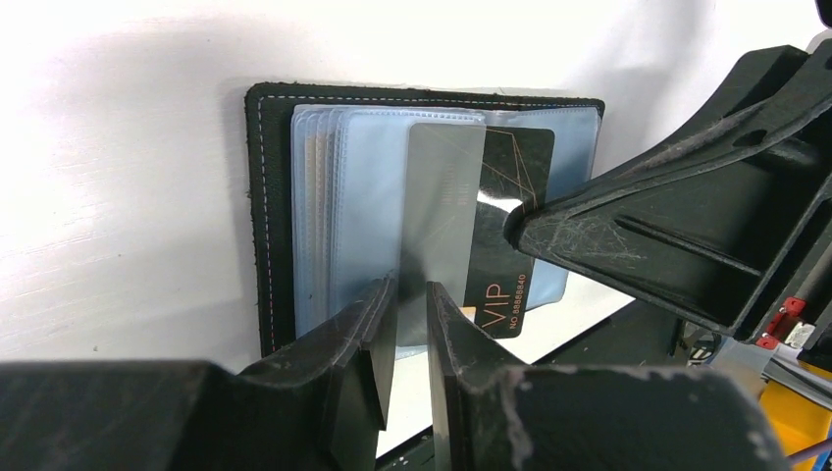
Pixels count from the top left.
Question: am i left of the card holder seen at (273, 98)
Answer: no

Question: Let me know the depth of the card holder seen at (273, 98).
Answer: 0.116 metres

